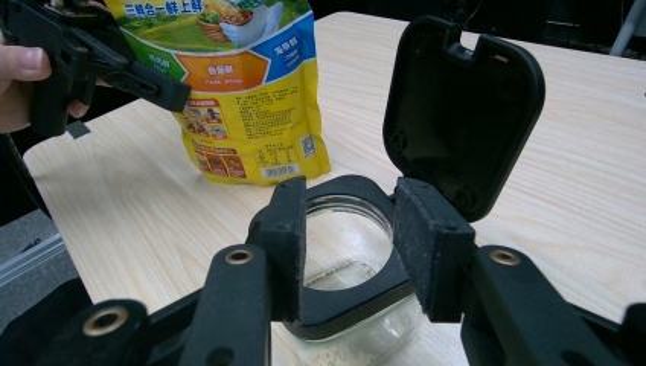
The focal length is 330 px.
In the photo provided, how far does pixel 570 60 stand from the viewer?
0.431 m

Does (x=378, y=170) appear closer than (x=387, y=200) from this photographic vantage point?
No

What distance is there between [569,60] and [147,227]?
53.8cm

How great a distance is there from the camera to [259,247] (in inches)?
2.87

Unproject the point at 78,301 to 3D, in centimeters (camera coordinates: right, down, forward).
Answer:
(-27.5, 13.4, 37.1)

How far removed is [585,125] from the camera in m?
0.329

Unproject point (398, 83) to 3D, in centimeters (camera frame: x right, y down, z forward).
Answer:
(3.8, -5.0, 16.5)

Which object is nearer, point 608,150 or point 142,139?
point 608,150

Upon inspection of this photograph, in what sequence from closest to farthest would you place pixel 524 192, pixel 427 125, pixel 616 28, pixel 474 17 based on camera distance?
pixel 427 125 → pixel 524 192 → pixel 616 28 → pixel 474 17

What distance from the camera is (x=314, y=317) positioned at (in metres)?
0.131

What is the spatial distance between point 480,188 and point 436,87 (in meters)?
0.046

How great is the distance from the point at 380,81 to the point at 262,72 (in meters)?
0.241

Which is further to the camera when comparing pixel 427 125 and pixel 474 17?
pixel 474 17

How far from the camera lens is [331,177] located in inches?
12.36

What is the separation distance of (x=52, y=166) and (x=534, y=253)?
490mm

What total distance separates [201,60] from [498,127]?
205 mm

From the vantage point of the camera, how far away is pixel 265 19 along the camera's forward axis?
0.221 m

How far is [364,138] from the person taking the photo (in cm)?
35.4

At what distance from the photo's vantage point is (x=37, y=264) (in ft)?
3.513

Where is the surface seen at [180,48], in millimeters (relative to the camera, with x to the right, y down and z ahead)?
(-102, -97, 237)

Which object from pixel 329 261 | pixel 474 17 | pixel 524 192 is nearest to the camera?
pixel 329 261

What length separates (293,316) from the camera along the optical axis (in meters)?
0.077

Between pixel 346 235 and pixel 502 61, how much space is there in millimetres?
177
